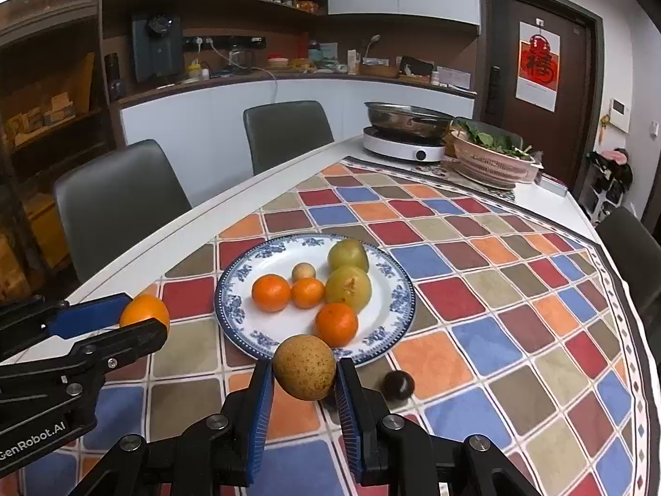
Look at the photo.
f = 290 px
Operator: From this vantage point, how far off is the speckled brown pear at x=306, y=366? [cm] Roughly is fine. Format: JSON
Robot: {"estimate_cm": 11}
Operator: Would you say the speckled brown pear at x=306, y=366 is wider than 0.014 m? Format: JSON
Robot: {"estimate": true}
